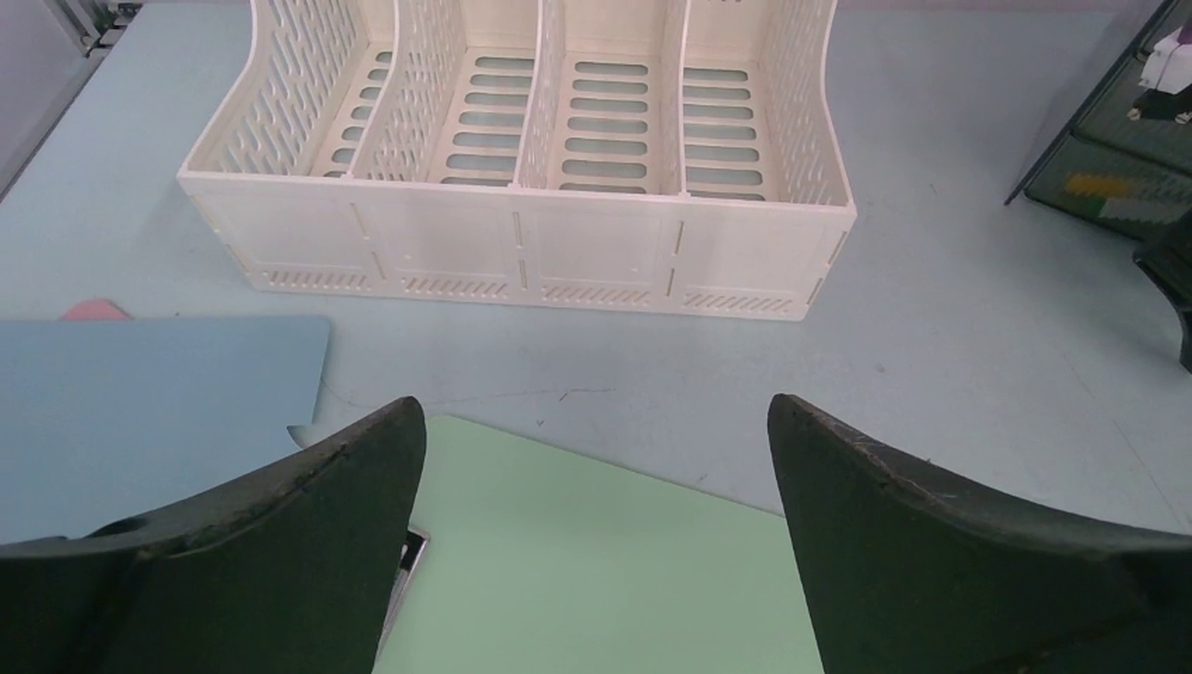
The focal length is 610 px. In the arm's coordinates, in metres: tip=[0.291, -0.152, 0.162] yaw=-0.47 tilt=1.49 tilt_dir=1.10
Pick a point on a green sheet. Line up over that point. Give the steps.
Green sheet: pixel (598, 569)
Where the gripper would land: (583, 569)
Error right in the image ≈ 0.007 m
Error up in the image ≈ 0.000 m
Image right, in the arm's axes = (cos(yaw), sin(yaw)) = (cos(-0.47), sin(-0.47)) = (0.892, -0.453)
Image up, in the arm's axes = (-sin(yaw), cos(yaw)) = (0.453, 0.892)
Move = error right × image right + error up × image up = 0.007 × (0.892, -0.453) + 0.000 × (0.453, 0.892) = (0.006, -0.003) m
Goal = tip + move = (0.291, -0.152) + (0.006, -0.003) = (0.297, -0.155) m
Distance to move = √(0.006² + (-0.003)²) = 0.007 m
Lined up to begin with (within 0.02 m)? 0.007 < 0.02, so yes
